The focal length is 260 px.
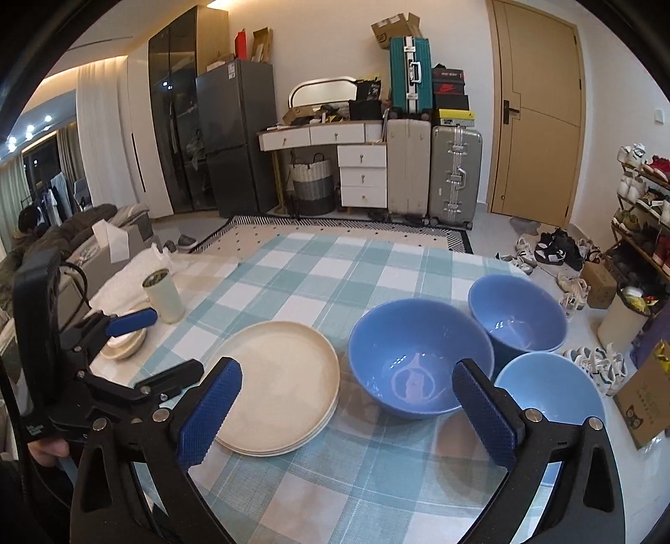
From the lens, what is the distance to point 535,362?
0.264 metres

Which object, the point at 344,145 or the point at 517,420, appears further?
the point at 344,145

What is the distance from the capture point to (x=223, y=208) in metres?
2.414

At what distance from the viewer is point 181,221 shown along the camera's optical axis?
2649 millimetres

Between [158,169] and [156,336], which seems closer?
[156,336]

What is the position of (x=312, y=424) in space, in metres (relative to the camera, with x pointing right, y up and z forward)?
(-0.044, -0.172, 0.292)

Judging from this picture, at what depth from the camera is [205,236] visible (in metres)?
2.120

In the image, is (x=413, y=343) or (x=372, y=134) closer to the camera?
(x=413, y=343)

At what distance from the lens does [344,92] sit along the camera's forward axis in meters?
1.799

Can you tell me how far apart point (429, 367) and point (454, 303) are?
187mm

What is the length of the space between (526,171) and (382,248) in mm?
2327

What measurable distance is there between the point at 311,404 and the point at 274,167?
7.913 ft

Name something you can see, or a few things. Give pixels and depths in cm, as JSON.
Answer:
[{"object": "pale tumbler", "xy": [163, 297], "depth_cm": 54.3}]

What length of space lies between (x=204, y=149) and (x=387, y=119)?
181.1cm

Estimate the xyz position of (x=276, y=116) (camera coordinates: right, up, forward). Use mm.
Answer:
(-726, 1778, 2124)

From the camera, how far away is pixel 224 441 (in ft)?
0.891

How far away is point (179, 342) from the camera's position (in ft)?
1.450

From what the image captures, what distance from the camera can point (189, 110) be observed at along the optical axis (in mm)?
1928
